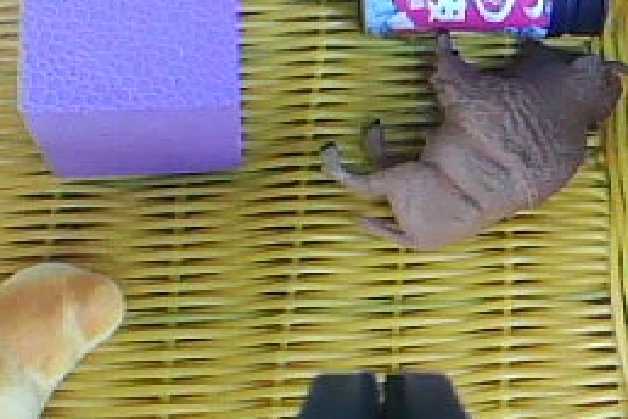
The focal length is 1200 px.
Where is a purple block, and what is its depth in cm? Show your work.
Location: (130, 32)
Opposite edges: (23, 50), (237, 43)
Apparent size = sqrt((237 - 23)^2 + (50 - 43)^2) = 214 px
Real size: about 6.0 cm
Distance = focal length * real size / apparent size = 1200 * 6.0 / 214 = 33.6 cm
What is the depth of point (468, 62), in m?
0.397
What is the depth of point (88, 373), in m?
0.362
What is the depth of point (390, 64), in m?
0.404
